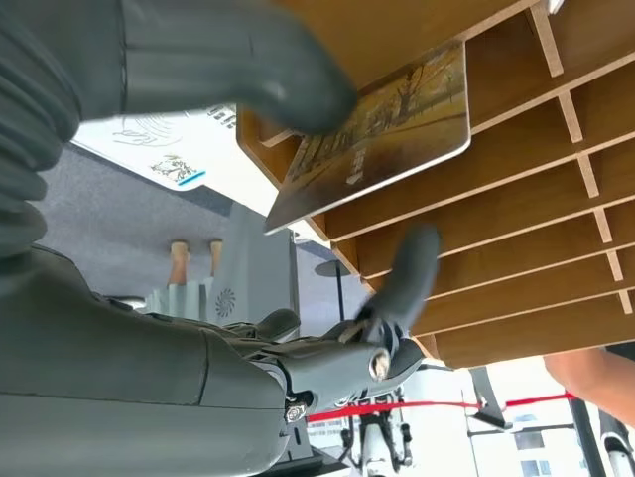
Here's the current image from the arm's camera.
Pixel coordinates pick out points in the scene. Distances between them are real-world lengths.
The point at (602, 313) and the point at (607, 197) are 7.7 centimeters apart.
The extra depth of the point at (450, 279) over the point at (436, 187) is 3.6 centimeters.
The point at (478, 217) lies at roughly 17.8 centimeters from the camera.
